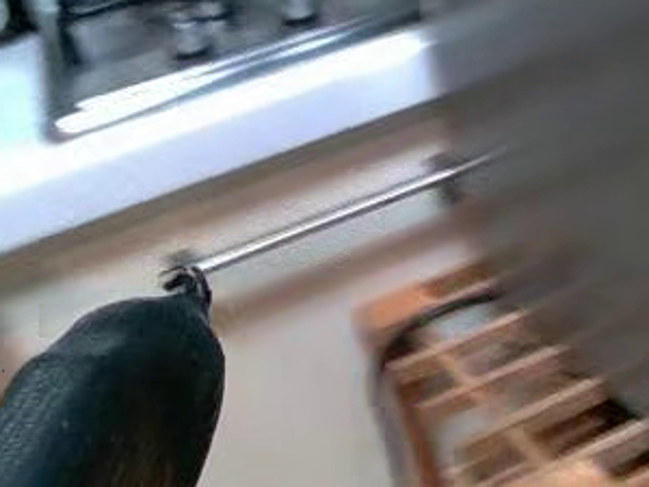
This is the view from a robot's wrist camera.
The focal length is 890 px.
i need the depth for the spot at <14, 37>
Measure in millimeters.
The camera is 897 mm from the spot at <14, 37>.
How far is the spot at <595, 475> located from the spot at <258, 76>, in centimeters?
I'd say 31 cm.
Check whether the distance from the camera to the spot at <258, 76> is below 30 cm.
no
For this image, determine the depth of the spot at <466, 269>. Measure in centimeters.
Close to 61 cm.
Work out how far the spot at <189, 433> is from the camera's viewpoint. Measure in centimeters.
9 cm, roughly.
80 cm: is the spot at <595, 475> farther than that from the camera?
no
